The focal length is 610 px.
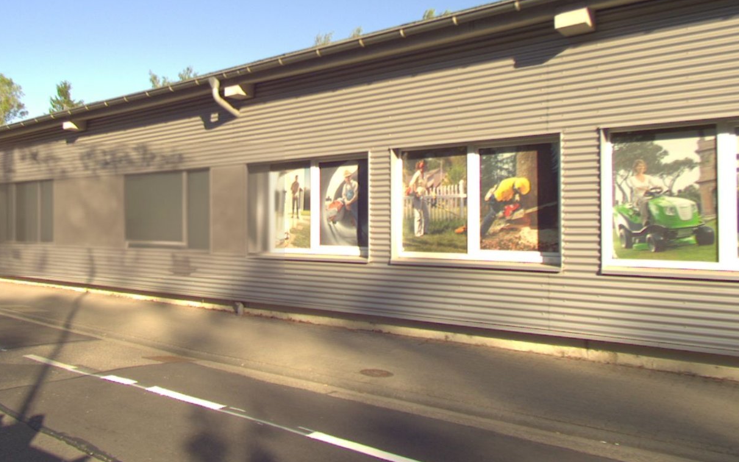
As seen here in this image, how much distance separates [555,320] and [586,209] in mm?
1211

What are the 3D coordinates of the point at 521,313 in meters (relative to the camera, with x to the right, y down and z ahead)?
(1.67, 0.90, 7.20)

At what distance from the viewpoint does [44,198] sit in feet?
45.5

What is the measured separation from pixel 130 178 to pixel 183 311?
2.78 m

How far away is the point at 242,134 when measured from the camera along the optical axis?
375 inches

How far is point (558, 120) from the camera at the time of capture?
6953 millimetres

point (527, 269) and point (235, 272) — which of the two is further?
point (235, 272)

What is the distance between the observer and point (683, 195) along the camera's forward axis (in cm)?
650

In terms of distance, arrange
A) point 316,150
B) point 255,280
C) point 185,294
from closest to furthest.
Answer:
point 316,150 < point 255,280 < point 185,294

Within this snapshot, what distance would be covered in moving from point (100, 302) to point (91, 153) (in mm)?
3028

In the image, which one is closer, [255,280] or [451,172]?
[451,172]

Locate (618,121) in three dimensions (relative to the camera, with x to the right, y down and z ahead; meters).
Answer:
(2.50, -1.09, 6.62)

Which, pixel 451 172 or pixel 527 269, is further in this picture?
pixel 451 172

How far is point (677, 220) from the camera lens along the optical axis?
21.4ft

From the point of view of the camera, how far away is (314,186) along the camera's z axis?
8.98 meters

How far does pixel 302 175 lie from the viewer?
9.10 metres

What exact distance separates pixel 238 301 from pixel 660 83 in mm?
6396

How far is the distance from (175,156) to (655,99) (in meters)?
7.46

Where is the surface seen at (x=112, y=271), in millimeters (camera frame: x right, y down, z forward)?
(-5130, 795, 11593)

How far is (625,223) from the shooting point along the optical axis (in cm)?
678

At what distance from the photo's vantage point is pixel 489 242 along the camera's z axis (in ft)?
24.9

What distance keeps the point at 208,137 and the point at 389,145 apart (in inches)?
142

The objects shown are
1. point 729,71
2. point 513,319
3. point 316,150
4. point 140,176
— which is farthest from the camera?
point 140,176
